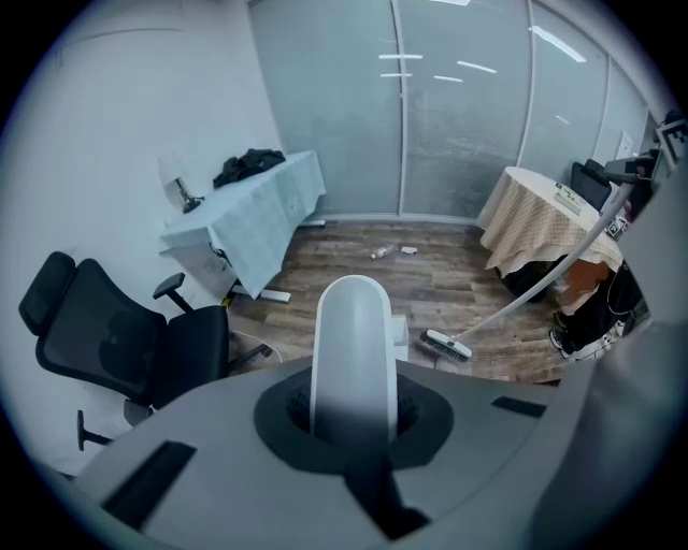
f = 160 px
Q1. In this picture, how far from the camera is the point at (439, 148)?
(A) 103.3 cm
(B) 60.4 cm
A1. (A)

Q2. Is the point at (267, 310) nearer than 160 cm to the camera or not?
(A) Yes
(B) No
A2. (A)

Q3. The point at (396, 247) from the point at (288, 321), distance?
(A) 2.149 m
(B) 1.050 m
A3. (B)

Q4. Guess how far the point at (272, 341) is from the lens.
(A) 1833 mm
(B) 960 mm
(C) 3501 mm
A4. (B)

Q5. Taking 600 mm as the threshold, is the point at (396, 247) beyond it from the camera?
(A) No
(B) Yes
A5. (B)

